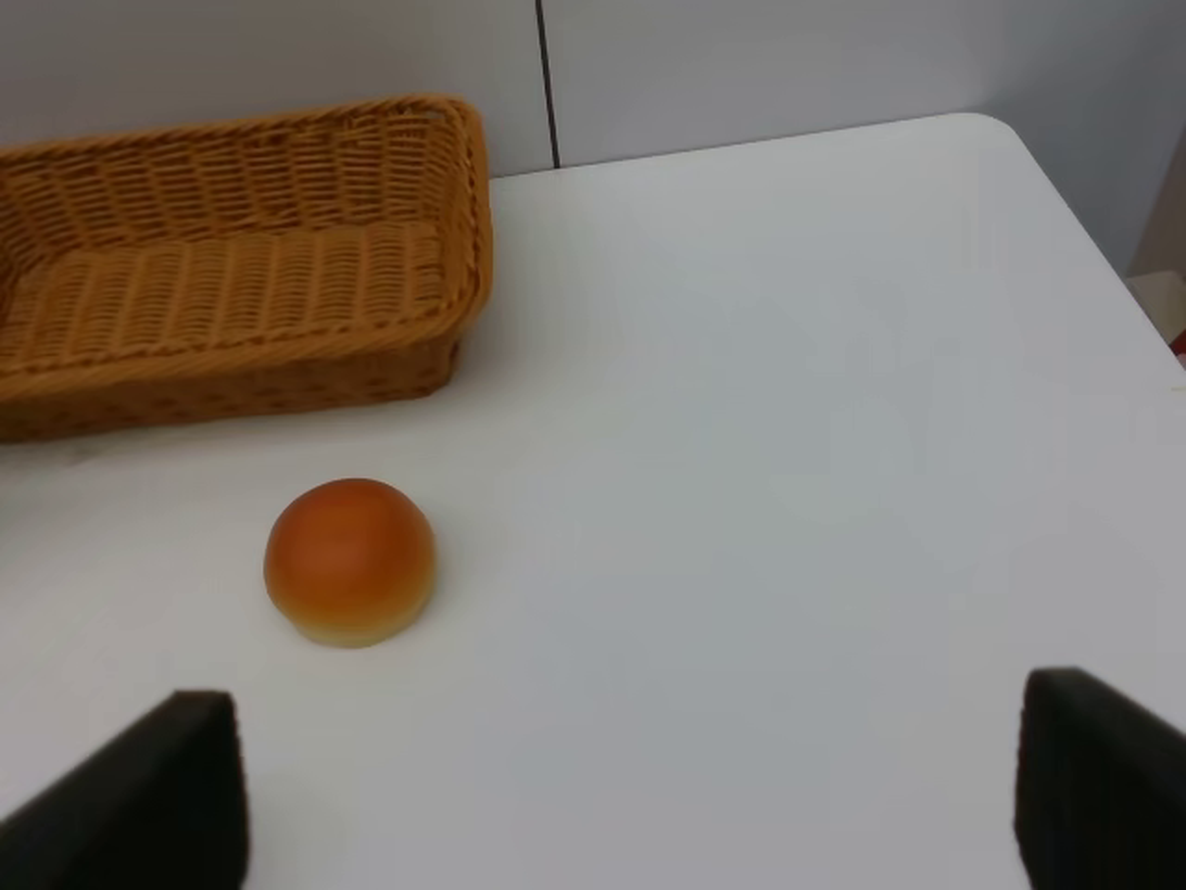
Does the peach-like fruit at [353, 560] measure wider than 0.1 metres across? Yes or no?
No.
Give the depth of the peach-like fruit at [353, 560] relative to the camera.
Roughly 16.6 inches.
